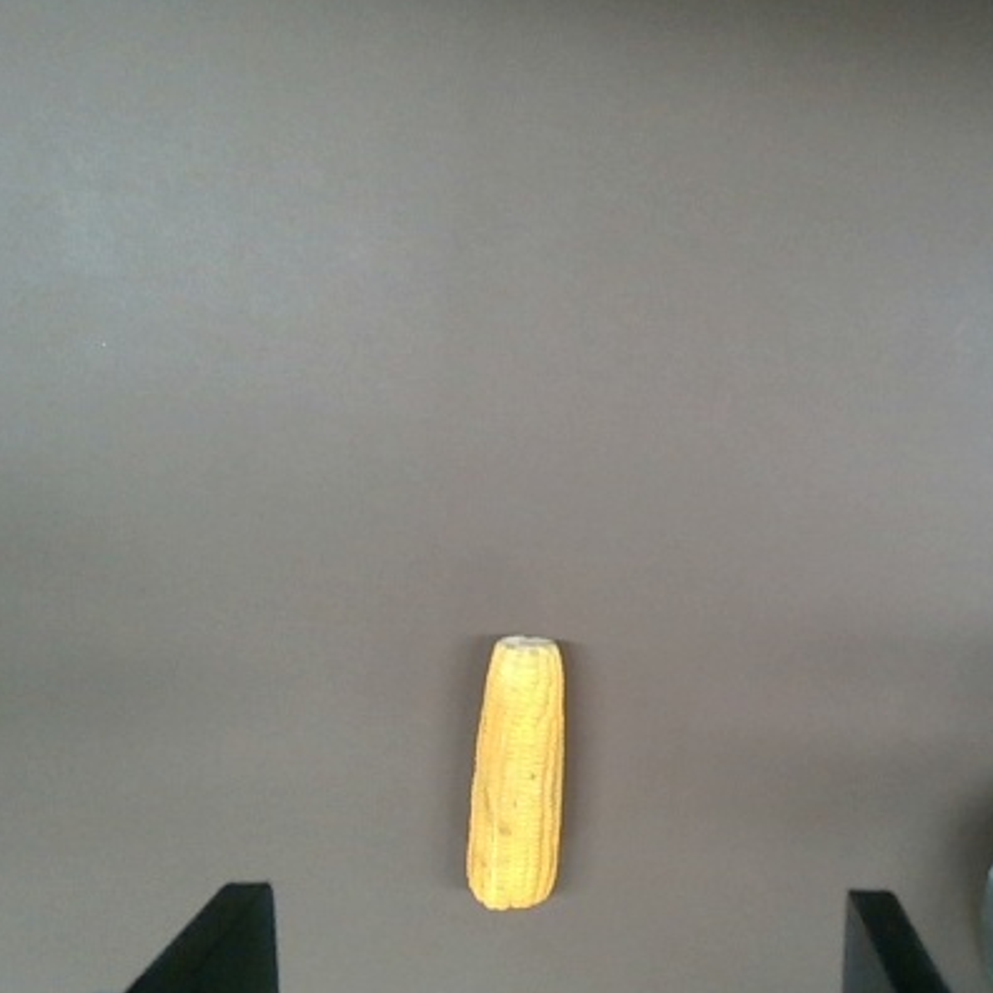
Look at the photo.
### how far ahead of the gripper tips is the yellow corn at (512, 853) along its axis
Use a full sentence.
The approach depth from the fingertips to the yellow corn at (512, 853) is about 35.5 cm.

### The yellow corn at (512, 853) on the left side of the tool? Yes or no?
Yes

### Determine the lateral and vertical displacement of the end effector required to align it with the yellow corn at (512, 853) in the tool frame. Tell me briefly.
You'd move 5.2 cm to the left and 14.5 cm down.

